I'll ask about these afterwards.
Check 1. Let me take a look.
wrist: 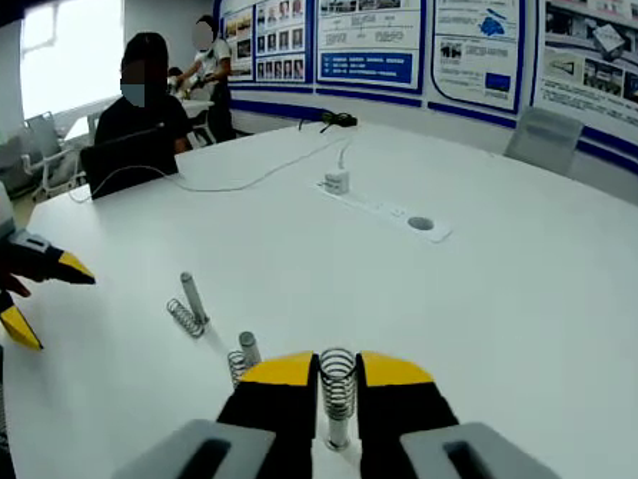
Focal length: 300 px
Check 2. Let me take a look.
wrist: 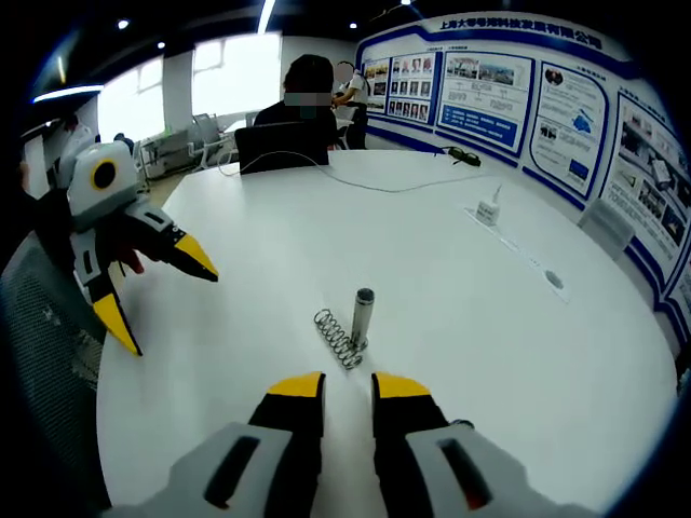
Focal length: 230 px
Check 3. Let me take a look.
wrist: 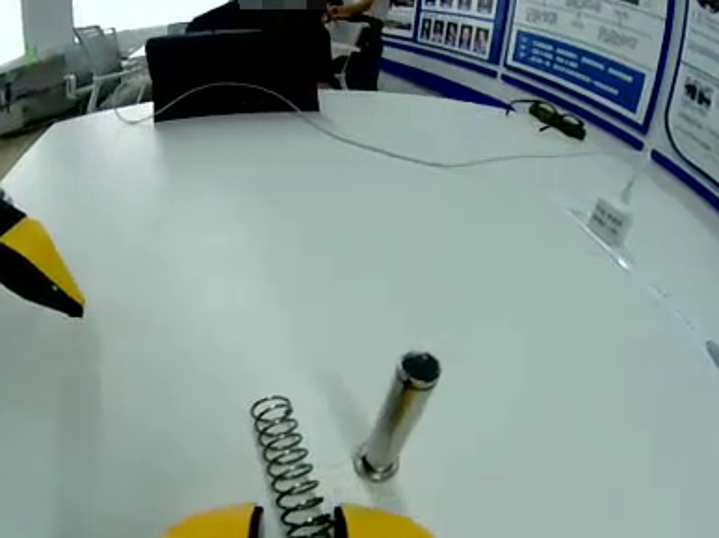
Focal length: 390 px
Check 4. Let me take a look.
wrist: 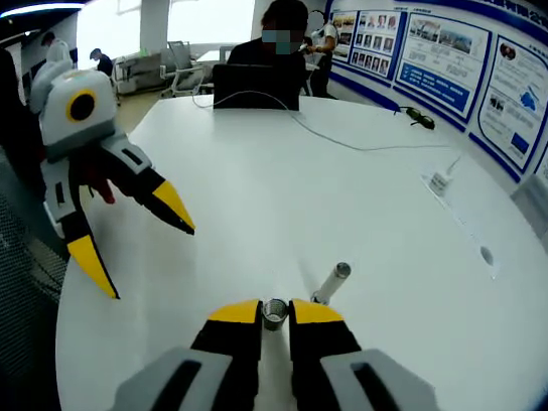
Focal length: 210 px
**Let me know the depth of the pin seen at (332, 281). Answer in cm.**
around 13.8 centimetres

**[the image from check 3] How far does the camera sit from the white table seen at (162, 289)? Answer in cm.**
around 18.9 centimetres

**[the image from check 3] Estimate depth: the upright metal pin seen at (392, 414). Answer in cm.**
around 10.5 centimetres

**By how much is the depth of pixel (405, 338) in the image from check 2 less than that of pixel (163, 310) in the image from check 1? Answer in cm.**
10.7 centimetres

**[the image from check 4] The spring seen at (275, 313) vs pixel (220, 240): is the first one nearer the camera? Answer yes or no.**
yes

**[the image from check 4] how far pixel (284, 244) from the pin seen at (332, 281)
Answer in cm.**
around 8.4 centimetres

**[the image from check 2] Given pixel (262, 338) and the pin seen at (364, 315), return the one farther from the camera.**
pixel (262, 338)

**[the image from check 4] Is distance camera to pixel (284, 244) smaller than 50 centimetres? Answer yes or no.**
yes

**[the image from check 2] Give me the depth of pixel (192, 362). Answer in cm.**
around 14.1 centimetres

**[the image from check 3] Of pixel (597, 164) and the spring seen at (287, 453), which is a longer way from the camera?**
pixel (597, 164)

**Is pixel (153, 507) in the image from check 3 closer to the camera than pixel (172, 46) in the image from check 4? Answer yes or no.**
yes

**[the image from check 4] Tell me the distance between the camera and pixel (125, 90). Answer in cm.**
around 300.0 centimetres

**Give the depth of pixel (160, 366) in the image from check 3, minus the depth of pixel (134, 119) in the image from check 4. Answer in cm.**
-210.1 centimetres

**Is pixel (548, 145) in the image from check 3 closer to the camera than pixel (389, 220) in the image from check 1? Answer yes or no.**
no

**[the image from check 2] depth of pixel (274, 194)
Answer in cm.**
around 38.1 centimetres

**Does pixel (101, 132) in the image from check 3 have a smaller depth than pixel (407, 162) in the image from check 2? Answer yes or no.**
yes

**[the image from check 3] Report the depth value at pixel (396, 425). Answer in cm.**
around 10.7 centimetres

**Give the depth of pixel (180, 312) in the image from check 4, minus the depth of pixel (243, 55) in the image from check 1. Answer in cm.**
-333.2 centimetres

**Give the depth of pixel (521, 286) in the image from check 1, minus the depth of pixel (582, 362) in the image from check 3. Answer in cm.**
10.7 centimetres

